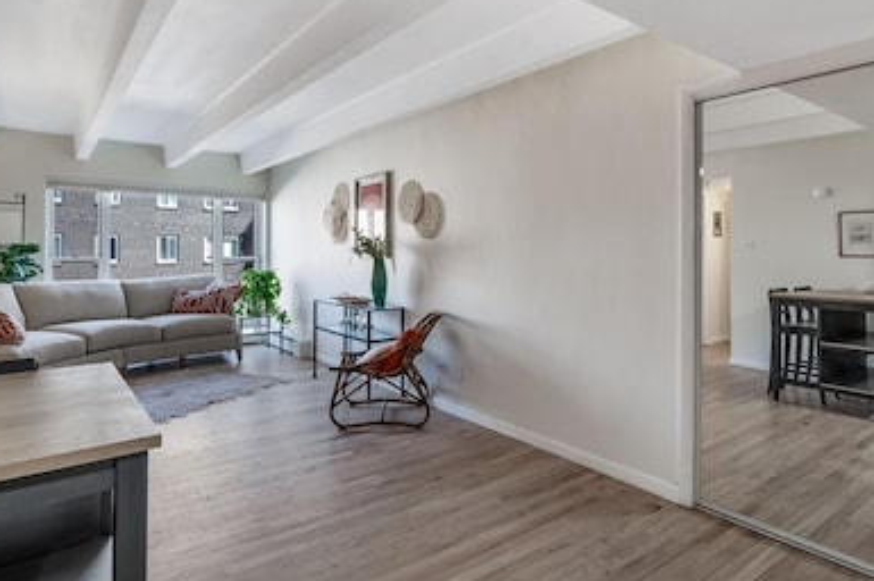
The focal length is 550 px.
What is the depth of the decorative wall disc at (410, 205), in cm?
480.1
